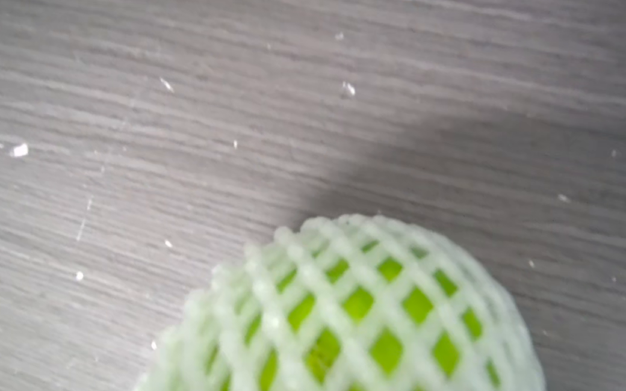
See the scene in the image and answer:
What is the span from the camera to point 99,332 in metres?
0.150

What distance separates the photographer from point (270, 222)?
0.129 metres

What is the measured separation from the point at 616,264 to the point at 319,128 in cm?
9.1

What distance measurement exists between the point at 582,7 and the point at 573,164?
3.9 centimetres

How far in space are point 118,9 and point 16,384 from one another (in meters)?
0.132

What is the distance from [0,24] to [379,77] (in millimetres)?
135

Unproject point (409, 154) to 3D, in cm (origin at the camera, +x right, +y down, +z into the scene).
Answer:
(2.9, -1.1, 11.7)

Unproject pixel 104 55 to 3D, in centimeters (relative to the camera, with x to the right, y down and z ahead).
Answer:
(-6.8, -4.3, 14.4)

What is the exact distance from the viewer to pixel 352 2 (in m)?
0.120

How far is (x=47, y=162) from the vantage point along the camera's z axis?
153 millimetres

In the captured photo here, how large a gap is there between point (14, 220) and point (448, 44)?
0.159 metres

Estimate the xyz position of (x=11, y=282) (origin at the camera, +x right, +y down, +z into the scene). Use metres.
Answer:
(-0.108, 0.030, 0.160)

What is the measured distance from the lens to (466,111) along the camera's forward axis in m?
0.112

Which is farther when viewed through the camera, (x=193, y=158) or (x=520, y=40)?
(x=193, y=158)

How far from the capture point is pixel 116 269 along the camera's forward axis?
147 millimetres

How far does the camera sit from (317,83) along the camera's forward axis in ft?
0.406

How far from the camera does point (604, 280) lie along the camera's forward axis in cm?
10.3

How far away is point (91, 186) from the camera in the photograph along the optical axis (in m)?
0.148

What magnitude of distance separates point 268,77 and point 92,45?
0.207ft

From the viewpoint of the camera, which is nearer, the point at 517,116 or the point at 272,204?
the point at 517,116

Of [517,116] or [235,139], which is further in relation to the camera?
[235,139]
